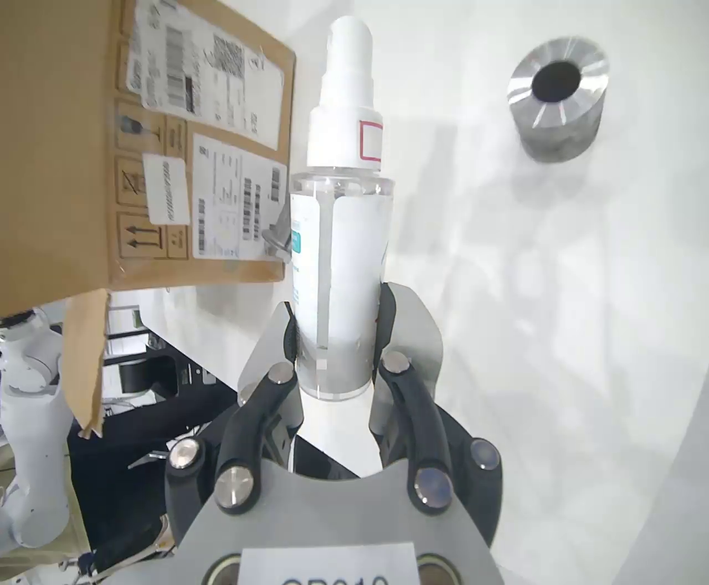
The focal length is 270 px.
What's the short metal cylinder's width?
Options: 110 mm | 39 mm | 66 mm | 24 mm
39 mm
